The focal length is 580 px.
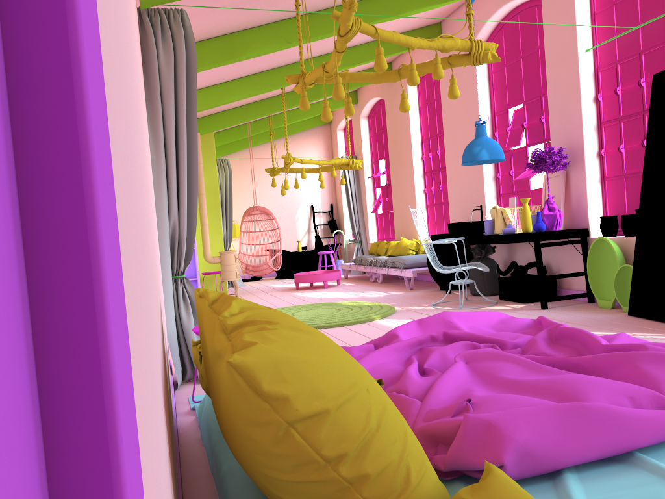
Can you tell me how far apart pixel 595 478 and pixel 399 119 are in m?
9.71

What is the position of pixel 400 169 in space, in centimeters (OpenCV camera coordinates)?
(129, -164, 1098)

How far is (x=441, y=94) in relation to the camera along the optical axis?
9161 millimetres

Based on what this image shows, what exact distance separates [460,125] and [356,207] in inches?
187

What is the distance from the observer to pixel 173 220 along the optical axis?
14.0 feet

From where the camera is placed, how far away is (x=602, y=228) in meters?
6.09

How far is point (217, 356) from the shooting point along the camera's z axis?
143 centimetres

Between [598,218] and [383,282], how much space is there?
490cm

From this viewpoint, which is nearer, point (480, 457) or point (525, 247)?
point (480, 457)

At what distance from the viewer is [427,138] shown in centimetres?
1024

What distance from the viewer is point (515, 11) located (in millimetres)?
7487

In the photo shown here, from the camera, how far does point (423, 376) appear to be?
2.45 meters

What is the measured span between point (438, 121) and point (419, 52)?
3.98 ft

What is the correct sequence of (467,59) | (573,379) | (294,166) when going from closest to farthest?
(573,379), (467,59), (294,166)

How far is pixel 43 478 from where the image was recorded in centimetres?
17

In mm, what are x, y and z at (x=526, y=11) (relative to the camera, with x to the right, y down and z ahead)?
(2467, -3104, 7305)

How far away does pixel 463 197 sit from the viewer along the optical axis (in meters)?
8.81

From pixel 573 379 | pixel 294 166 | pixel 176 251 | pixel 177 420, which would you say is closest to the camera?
pixel 573 379

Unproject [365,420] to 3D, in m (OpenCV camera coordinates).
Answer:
(0.08, 0.38, 1.35)

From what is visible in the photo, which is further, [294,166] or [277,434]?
[294,166]

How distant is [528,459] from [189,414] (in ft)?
7.37

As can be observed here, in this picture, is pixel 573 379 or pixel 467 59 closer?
pixel 573 379

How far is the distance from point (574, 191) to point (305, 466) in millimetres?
5992
